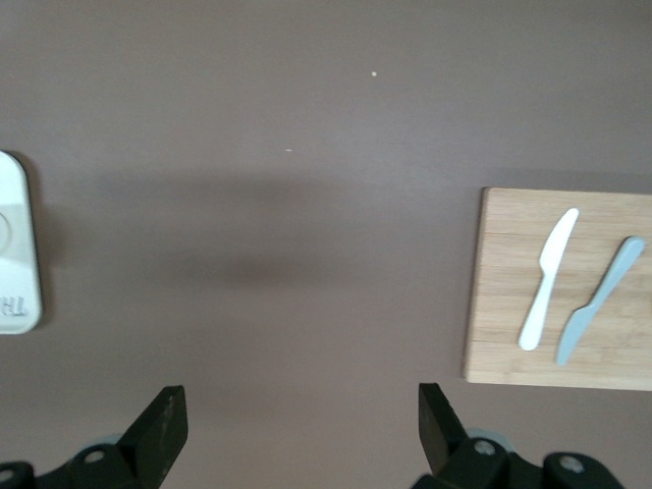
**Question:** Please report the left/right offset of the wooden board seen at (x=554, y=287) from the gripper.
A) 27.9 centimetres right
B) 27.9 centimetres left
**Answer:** A)

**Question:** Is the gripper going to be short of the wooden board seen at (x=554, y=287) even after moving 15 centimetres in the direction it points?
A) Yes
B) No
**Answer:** A)

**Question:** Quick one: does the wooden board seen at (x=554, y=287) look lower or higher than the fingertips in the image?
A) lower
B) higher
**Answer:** B)

